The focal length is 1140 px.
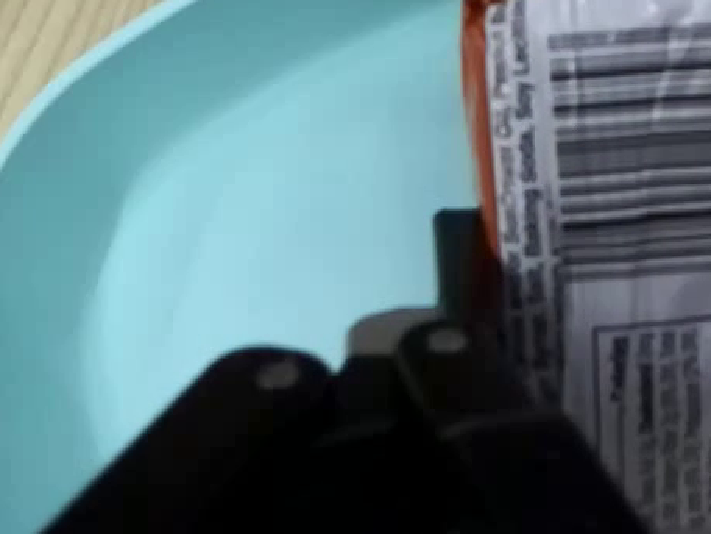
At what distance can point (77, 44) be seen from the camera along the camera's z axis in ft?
0.869

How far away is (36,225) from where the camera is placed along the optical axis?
24.3 cm

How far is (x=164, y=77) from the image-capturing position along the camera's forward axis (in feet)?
0.772

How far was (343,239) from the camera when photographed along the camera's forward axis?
0.781ft

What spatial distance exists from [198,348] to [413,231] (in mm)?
54

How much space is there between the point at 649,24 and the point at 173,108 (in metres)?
0.130

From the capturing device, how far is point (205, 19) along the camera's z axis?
0.739 feet

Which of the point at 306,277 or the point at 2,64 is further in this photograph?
the point at 2,64

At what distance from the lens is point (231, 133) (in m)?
0.247

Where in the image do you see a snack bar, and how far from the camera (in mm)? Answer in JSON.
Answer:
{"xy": [640, 80], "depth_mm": 139}

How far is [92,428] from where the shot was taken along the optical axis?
25.3 cm

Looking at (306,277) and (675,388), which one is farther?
(306,277)

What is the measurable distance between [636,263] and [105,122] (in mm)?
132

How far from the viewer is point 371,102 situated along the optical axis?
9.34 inches

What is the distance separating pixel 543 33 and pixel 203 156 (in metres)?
0.124

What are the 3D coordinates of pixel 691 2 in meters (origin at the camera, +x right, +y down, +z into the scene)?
(0.041, -0.032, 0.136)

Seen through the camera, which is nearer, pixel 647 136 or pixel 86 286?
pixel 647 136

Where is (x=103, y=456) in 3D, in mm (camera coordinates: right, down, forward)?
(-54, 40, 252)
